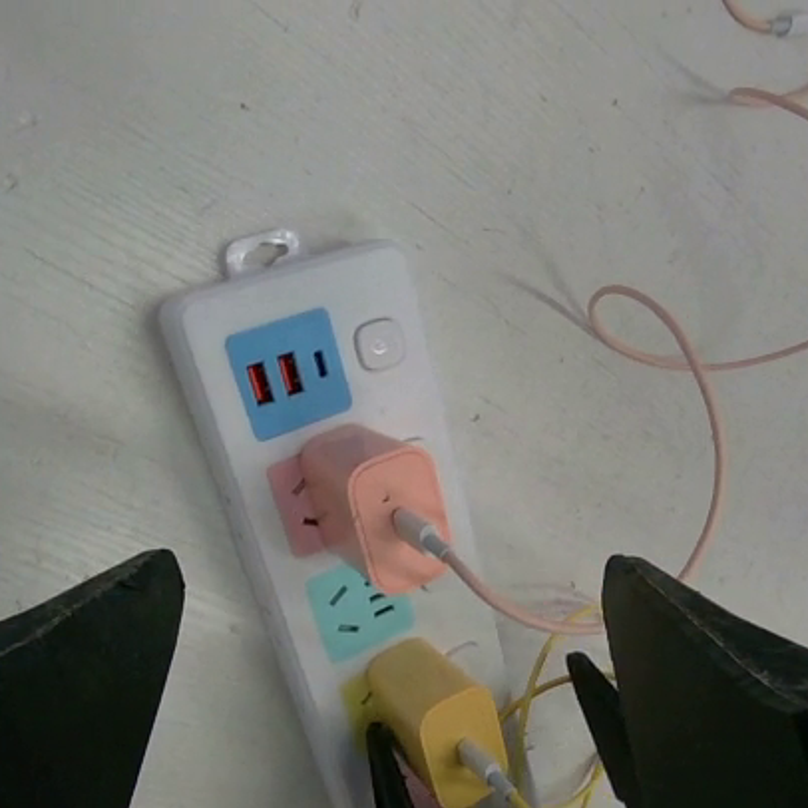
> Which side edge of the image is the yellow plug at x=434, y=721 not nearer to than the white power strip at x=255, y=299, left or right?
left
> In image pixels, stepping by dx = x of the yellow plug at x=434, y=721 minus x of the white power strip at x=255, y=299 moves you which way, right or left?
right
